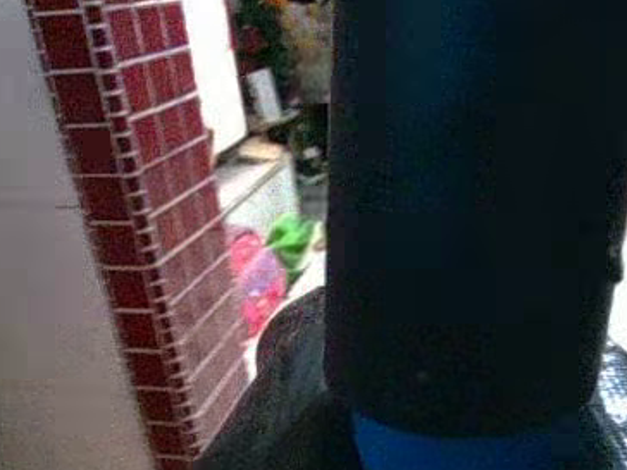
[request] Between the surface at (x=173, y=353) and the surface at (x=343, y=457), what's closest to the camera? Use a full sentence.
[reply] Of the surface at (x=173, y=353) and the surface at (x=343, y=457), the shallower in depth is the surface at (x=343, y=457).
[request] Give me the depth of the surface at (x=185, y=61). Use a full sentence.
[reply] In this image, the depth of the surface at (x=185, y=61) is roughly 808 millimeters.
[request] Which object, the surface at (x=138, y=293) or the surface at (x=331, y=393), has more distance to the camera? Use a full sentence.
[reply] From the camera's viewpoint, the farther of the surface at (x=138, y=293) and the surface at (x=331, y=393) is the surface at (x=138, y=293).
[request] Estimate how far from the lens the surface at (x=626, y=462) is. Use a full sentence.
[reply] The distance between the lens and the surface at (x=626, y=462) is 58 millimeters.
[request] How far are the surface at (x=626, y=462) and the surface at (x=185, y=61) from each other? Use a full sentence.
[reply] The real-world distance between the surface at (x=626, y=462) and the surface at (x=185, y=61) is approximately 796 millimeters.
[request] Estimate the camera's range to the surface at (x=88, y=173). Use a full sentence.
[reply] From where the picture was taken, the surface at (x=88, y=173) is about 726 millimeters away.
